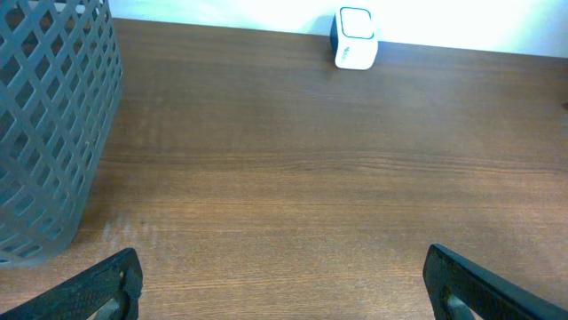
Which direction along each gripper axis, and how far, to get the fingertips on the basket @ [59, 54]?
left 22cm; up 4cm; forward 22cm

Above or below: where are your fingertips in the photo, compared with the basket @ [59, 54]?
below

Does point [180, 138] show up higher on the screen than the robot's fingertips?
yes

